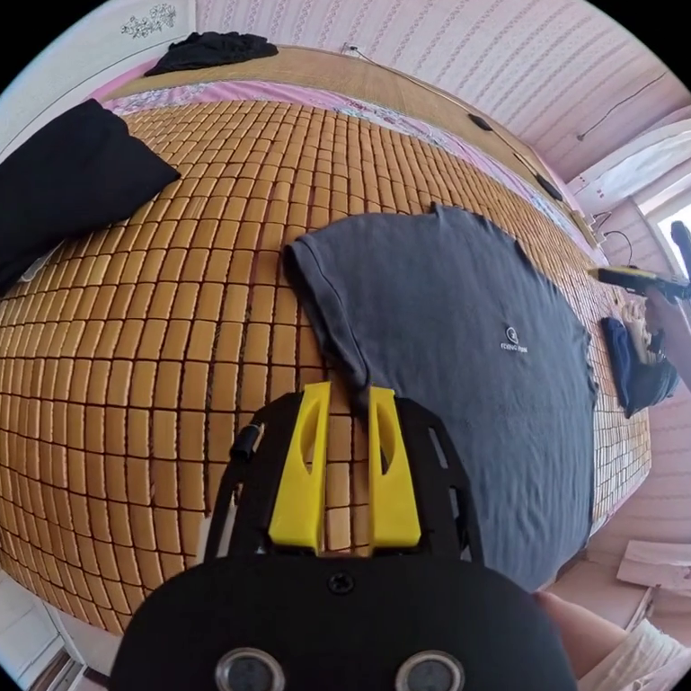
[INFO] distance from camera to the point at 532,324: 0.379 m
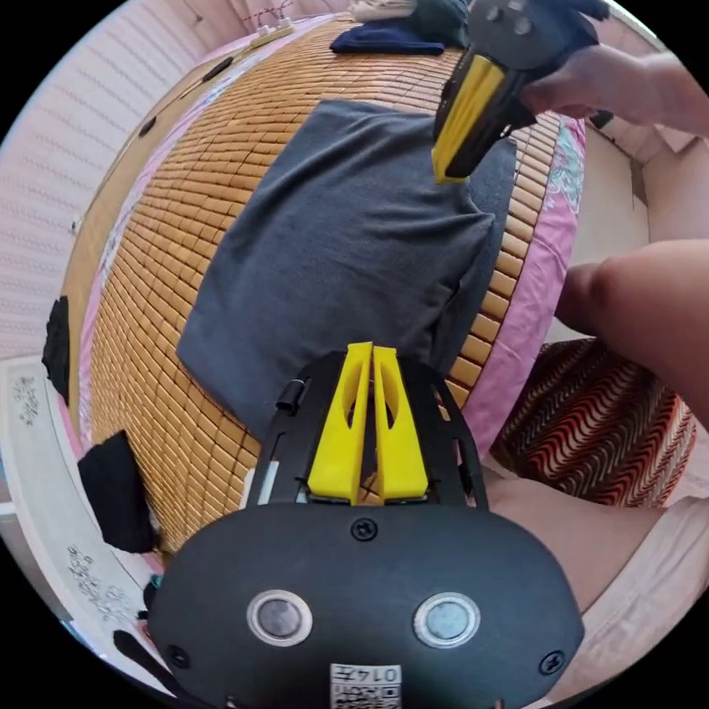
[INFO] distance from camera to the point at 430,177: 0.228 m
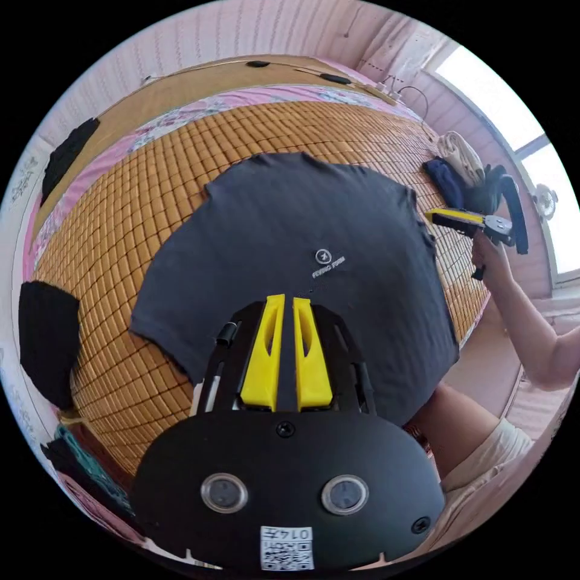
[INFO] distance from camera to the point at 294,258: 0.275 m
